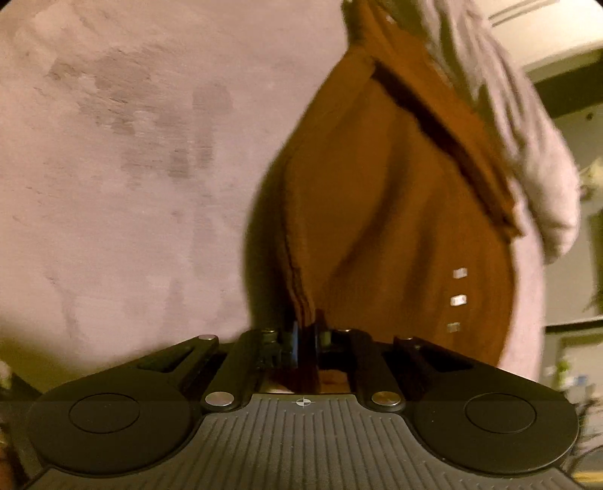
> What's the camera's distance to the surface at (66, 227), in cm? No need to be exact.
10 centimeters.
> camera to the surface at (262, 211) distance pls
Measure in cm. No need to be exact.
The camera is 16 centimeters from the surface at (262, 211).
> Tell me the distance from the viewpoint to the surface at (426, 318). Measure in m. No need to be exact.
Estimated at 0.22 meters.
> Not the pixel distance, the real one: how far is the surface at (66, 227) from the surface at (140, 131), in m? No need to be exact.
Roughly 0.06 meters in a straight line.
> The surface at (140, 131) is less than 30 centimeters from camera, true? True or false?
true
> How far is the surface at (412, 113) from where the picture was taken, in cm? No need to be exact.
Approximately 27 centimeters.
